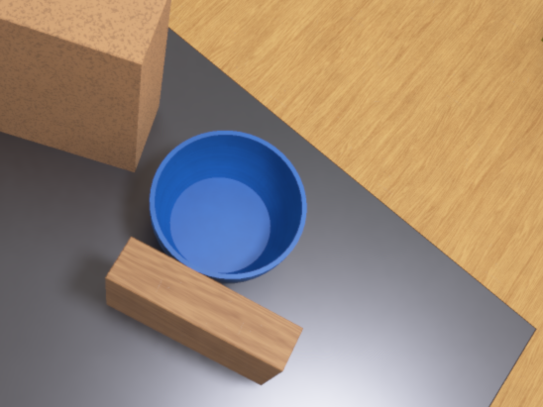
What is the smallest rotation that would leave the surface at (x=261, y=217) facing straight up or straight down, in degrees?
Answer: approx. 0 deg
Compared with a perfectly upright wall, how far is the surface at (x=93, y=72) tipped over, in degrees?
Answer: approx. 0 deg
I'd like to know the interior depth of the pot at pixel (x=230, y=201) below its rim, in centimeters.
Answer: approx. 6 cm
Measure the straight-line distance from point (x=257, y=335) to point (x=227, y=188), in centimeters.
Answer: approx. 18 cm
